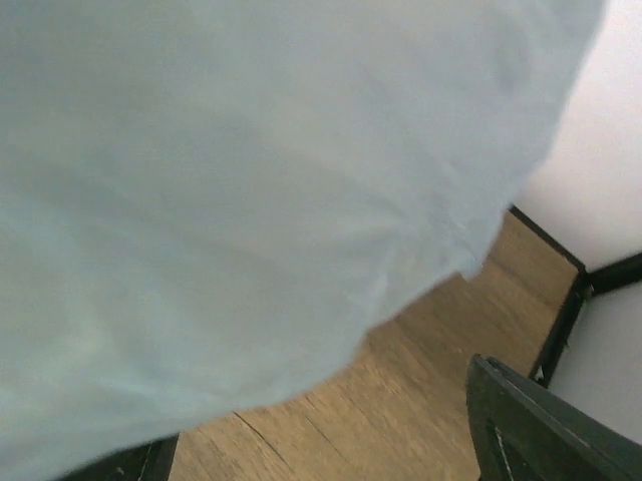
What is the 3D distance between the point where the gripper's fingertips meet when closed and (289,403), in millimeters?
315

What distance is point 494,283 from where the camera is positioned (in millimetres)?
510

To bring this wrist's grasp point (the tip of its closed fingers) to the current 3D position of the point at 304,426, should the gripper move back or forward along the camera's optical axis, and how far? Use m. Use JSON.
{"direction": "forward", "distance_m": 0.282}

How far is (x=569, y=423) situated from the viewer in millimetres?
61

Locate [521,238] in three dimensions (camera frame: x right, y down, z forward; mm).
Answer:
(289, -2, 557)

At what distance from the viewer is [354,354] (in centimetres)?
42.0

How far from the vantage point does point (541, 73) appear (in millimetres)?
453

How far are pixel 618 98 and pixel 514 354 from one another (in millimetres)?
318

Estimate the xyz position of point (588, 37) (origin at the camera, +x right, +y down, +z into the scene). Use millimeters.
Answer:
(294, -222, 422)

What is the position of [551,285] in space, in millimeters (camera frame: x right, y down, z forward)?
(320, 62, 535)

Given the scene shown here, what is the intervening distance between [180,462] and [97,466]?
332 mm

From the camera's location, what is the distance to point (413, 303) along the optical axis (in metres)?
0.47

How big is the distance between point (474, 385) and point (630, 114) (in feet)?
1.66

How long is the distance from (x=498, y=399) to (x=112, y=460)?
7.1 cm

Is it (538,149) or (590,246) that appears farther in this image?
(590,246)

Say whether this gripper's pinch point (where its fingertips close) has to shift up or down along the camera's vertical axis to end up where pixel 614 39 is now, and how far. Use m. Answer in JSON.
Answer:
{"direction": "up", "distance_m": 0.247}

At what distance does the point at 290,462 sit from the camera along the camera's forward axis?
36.0 cm

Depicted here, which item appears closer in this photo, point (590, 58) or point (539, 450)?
point (539, 450)

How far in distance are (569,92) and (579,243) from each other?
23.4cm

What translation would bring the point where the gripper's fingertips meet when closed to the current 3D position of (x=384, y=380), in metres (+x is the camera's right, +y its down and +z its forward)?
(0.068, 0.115, 0.321)

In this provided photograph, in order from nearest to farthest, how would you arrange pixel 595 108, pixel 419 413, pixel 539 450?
pixel 539 450, pixel 419 413, pixel 595 108

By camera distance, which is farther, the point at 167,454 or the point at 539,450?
the point at 167,454

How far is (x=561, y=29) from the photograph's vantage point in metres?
0.42

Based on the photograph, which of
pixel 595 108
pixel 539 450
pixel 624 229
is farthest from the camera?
pixel 624 229

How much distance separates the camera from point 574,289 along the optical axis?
1.802ft

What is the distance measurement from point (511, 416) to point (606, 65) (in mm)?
507

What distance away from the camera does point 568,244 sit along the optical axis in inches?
23.40
